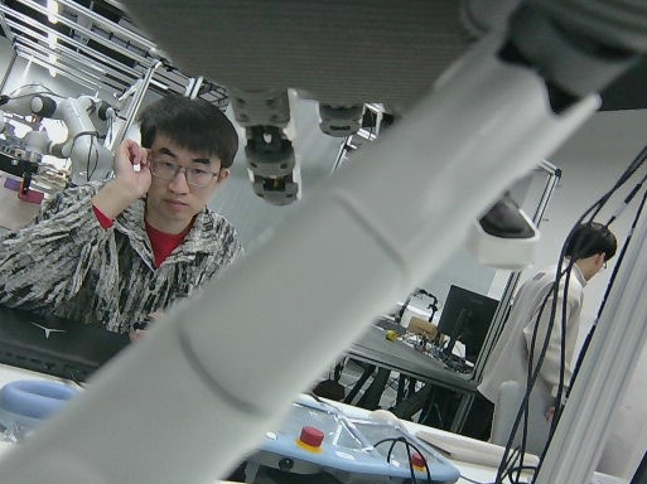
camera depth of the point at (x=487, y=88) - 0.075 m.
range to the point at (x=255, y=276) - 0.069 m.
lens-to-point at (x=149, y=459) distance - 0.063 m.
farther from lens, the point at (x=144, y=132) or the point at (x=467, y=203) - The point at (x=144, y=132).
Euclidean distance the point at (x=273, y=368) to the point at (x=255, y=276) - 0.011 m.
nearer of the point at (x=318, y=468) and the point at (x=273, y=368) - The point at (x=273, y=368).
dist the point at (x=487, y=88) to the point at (x=149, y=459) - 0.060 m.
